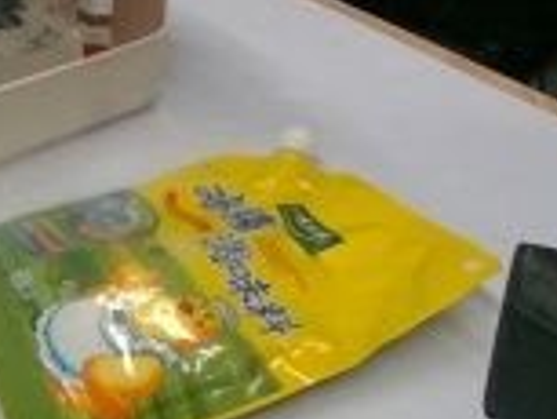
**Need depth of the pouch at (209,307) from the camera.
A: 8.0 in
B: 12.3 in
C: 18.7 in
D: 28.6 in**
B

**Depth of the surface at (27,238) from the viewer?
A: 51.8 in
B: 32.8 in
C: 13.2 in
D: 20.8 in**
C

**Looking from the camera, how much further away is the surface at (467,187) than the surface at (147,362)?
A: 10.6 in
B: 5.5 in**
B

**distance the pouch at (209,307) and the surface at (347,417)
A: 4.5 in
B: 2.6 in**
B

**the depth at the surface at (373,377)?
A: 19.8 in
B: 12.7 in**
B

